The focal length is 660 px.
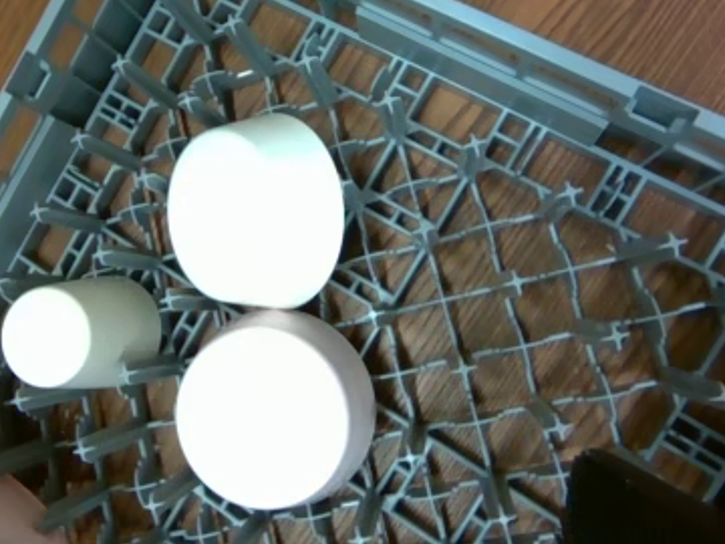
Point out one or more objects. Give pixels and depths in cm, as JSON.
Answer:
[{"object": "rack", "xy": [581, 146], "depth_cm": 42.5}]

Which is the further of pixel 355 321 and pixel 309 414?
pixel 355 321

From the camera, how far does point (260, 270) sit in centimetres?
36.3

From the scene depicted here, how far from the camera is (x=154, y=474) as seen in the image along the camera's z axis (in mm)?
446

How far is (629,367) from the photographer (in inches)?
16.47

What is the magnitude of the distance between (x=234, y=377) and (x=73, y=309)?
0.324 ft

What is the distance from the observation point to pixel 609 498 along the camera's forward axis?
0.301 ft

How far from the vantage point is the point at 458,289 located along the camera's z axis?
0.43 metres

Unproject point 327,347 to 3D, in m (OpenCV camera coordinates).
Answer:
(-0.021, 0.042, 0.370)

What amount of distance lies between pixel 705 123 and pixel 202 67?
1.025 ft

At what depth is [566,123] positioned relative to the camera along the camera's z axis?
405 mm

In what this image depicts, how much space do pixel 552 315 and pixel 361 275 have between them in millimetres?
119

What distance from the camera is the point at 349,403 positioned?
1.178 ft

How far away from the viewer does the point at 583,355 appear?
0.42m

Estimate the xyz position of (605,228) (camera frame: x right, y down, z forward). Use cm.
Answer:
(14.4, -2.7, 42.4)

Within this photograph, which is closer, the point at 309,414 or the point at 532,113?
the point at 309,414

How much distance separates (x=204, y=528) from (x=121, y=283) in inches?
6.93

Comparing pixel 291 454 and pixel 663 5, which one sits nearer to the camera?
pixel 291 454
